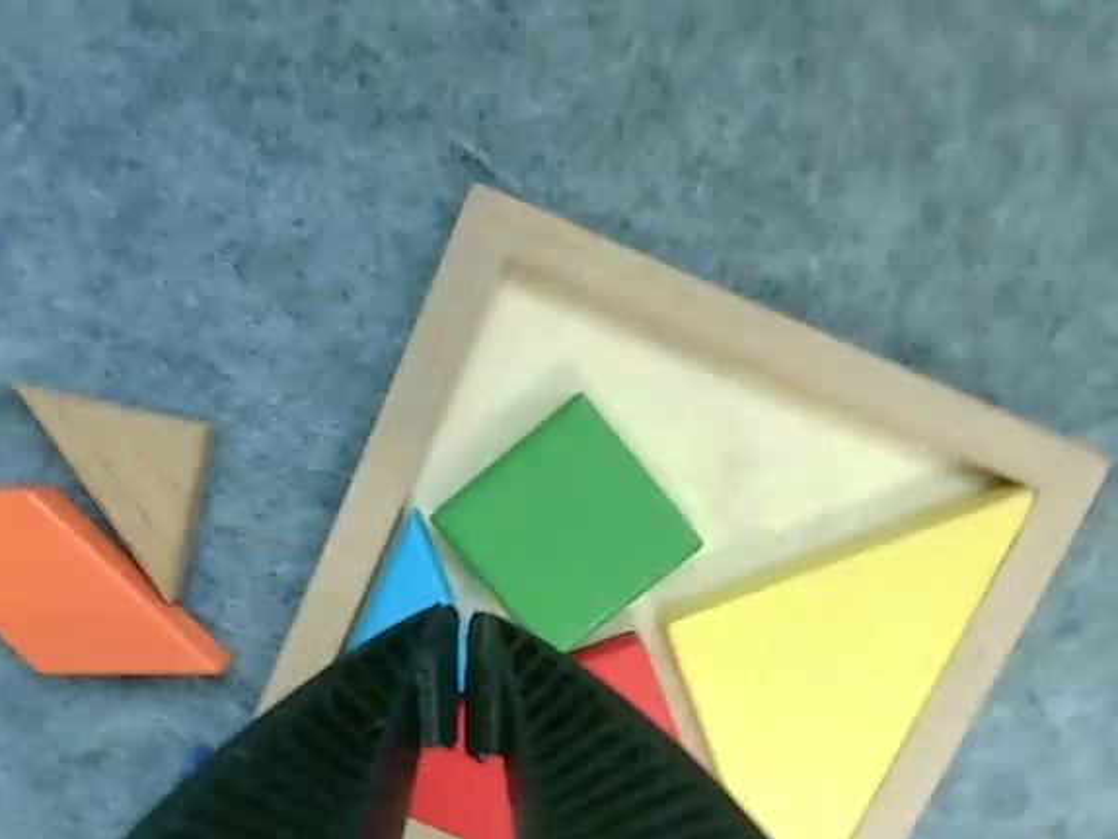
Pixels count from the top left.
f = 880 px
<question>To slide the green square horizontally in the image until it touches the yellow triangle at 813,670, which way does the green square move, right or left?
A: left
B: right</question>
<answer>B</answer>
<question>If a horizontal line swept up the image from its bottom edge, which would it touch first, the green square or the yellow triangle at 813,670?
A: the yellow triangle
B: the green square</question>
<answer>A</answer>
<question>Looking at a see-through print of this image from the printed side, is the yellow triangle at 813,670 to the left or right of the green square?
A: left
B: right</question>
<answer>B</answer>
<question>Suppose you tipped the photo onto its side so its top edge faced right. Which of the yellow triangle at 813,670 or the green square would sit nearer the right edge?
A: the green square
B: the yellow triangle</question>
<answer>A</answer>
